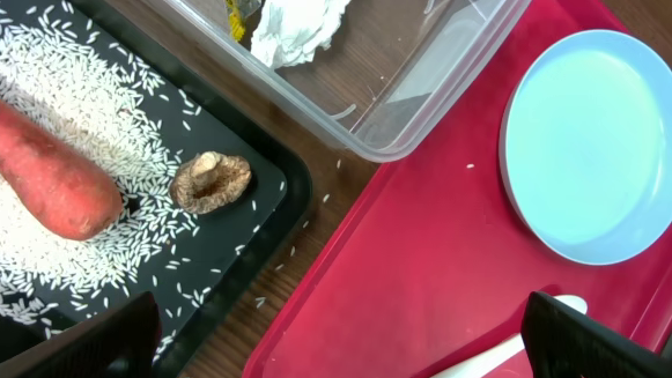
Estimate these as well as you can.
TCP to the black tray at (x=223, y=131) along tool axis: 15.9 cm
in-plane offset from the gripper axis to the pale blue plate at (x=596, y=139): 21.3 cm right, 3.6 cm down
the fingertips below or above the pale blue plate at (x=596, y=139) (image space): below
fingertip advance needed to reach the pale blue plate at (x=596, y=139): 22.7 cm
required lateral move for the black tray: left
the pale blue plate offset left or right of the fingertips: 21.3 cm right
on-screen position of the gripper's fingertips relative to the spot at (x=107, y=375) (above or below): above
